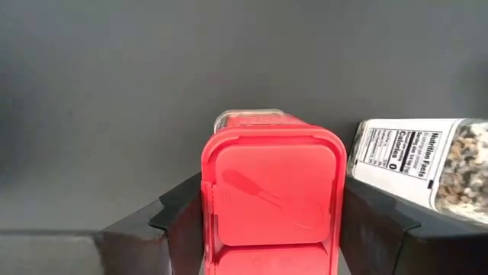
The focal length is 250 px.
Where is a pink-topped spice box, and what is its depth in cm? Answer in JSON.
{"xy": [271, 200], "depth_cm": 7.8}
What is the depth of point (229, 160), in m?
0.076
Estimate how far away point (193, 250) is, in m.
0.077
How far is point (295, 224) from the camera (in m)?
0.081
